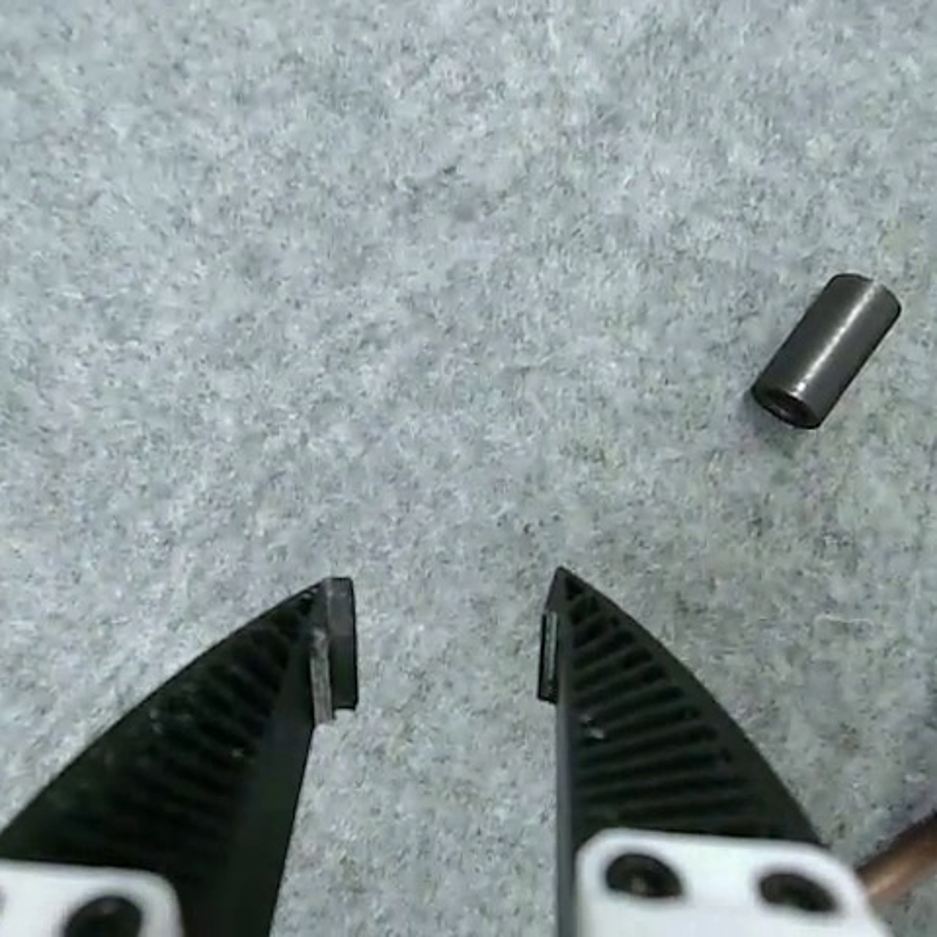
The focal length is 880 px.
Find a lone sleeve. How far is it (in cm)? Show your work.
Location: (826, 348)
Opposite edges: (795, 327), (857, 371)
Apparent size = √((857 - 795)² + (371 - 327)²) = 76 px
Physical size ≈ 1.5 cm
Depth = focal length · physical size / apparent size = 880 · 1.5 / 76 = 17.4 cm
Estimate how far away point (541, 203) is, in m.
0.189
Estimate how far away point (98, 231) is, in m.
0.178
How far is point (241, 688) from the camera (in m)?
0.108
